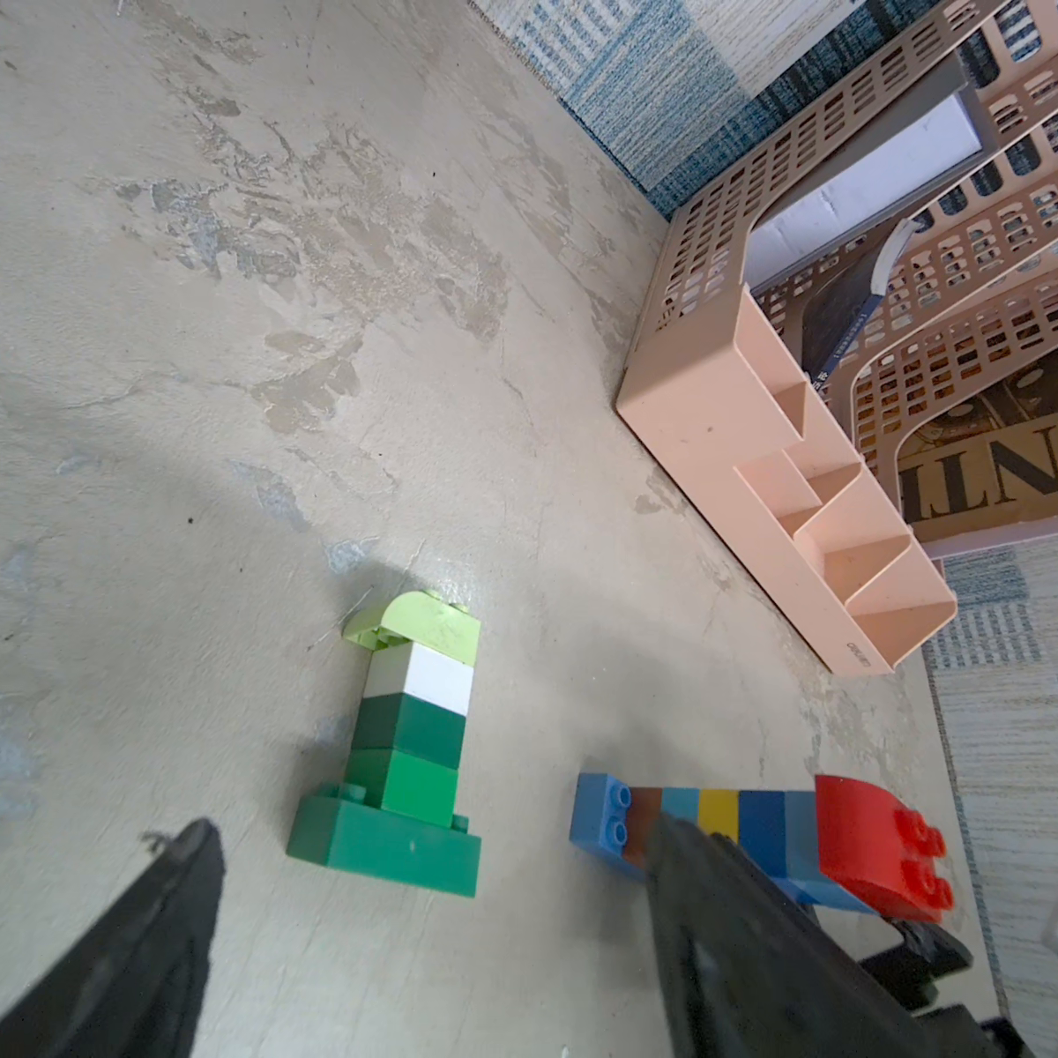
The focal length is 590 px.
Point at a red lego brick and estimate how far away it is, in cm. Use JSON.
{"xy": [877, 843], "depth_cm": 20.3}
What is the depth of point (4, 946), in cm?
15.8
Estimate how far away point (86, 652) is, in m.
0.19
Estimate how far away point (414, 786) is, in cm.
20.8
